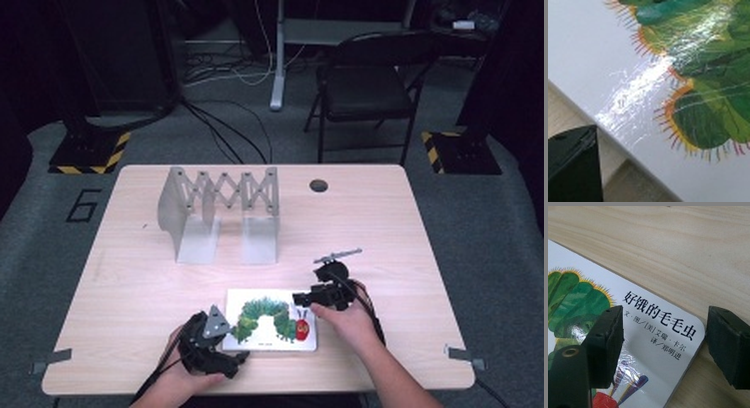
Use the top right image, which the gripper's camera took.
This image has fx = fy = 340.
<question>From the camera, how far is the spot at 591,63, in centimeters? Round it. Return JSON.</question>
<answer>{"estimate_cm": 11}</answer>
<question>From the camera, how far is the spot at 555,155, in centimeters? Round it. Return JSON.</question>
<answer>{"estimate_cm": 7}</answer>
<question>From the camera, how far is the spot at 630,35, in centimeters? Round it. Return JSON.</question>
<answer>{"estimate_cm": 11}</answer>
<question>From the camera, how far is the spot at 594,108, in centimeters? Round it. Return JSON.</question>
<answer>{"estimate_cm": 10}</answer>
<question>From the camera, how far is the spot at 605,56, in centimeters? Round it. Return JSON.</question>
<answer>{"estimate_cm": 11}</answer>
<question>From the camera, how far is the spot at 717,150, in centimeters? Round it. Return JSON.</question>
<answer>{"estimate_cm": 8}</answer>
